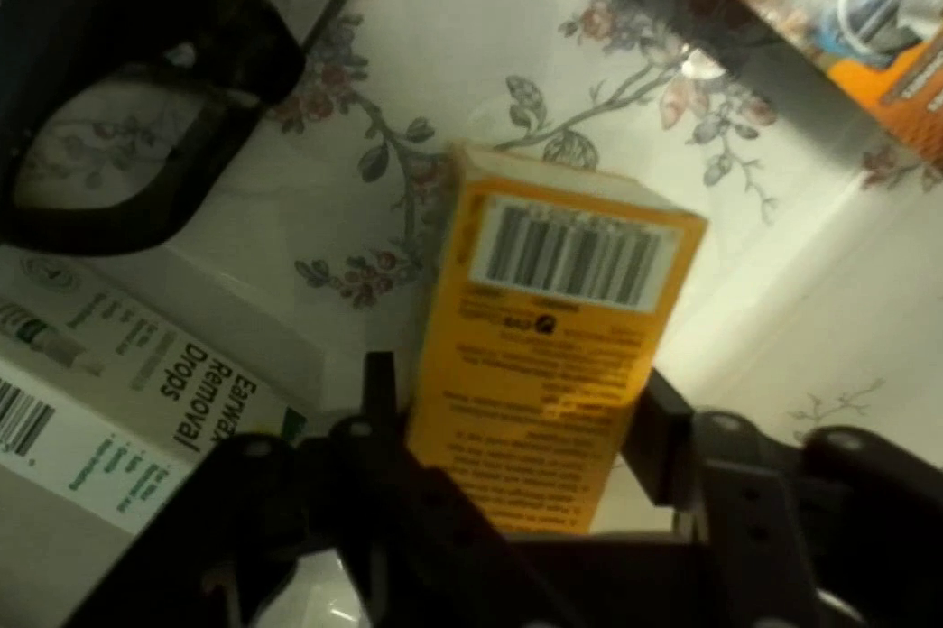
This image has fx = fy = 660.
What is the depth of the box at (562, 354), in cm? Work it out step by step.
Physical size ≈ 4.8 cm
Edges: (426, 325), (649, 373)
Apparent size = √((649 - 426)² + (373 - 325)²) = 228 px
Distance = focal length · physical size / apparent size = 660 · 4.8 / 228 = 13.9 cm
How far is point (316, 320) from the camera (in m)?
0.185
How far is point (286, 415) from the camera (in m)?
0.184
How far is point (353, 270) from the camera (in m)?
0.179
